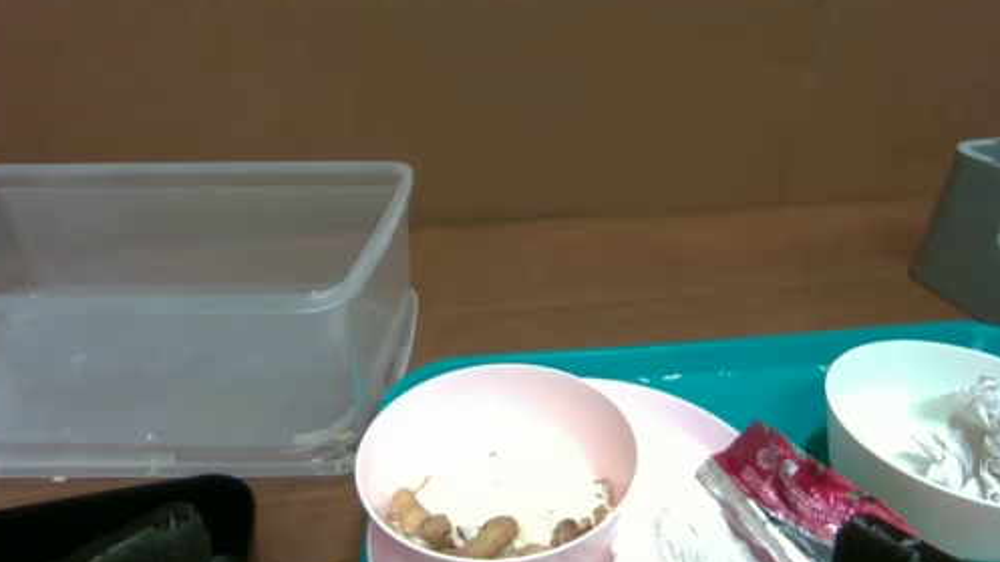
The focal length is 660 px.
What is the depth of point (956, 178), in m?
0.474
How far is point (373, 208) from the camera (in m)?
0.442
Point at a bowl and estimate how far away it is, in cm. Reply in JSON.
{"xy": [524, 409], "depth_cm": 33.4}
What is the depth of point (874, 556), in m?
0.085
